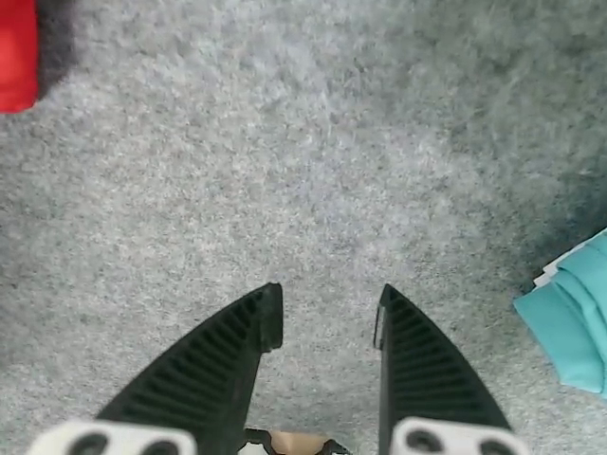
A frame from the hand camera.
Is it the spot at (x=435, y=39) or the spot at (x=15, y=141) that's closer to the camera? the spot at (x=435, y=39)
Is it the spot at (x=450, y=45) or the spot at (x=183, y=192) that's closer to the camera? the spot at (x=450, y=45)
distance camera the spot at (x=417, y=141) 6.6 inches
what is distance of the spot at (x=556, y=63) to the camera 5.9 inches
